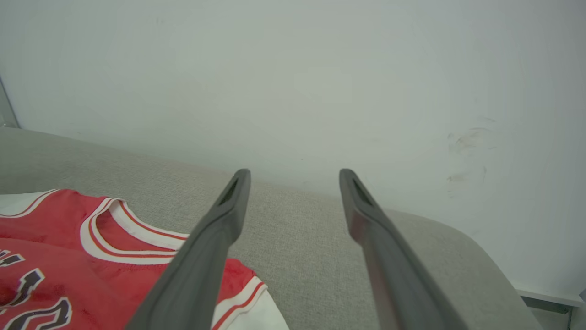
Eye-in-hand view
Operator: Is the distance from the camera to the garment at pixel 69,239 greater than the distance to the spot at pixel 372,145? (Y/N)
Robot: N.
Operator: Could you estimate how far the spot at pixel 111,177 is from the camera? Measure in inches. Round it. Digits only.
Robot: 14
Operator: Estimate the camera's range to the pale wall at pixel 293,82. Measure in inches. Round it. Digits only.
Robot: 20
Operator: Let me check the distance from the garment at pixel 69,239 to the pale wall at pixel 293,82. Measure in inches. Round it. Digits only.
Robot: 18
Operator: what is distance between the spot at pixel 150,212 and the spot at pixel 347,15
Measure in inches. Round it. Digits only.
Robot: 19
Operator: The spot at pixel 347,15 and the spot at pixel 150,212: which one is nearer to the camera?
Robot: spot at pixel 150,212
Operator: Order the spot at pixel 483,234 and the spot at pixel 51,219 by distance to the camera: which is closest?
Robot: spot at pixel 51,219
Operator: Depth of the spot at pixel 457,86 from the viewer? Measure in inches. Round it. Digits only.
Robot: 18
